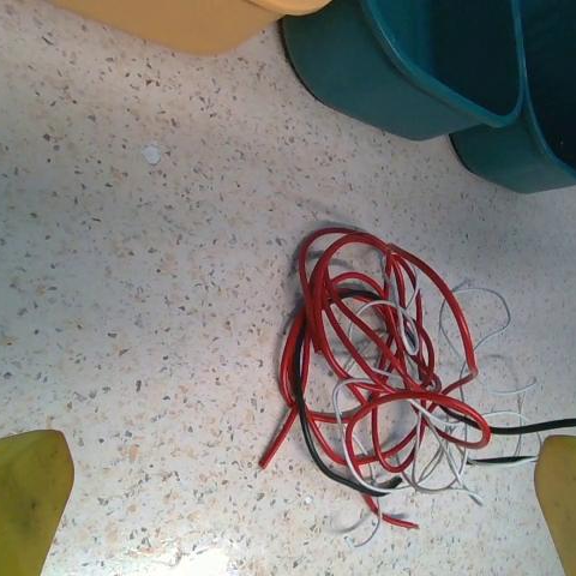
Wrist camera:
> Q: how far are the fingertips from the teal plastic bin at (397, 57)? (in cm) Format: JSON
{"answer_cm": 18.4}
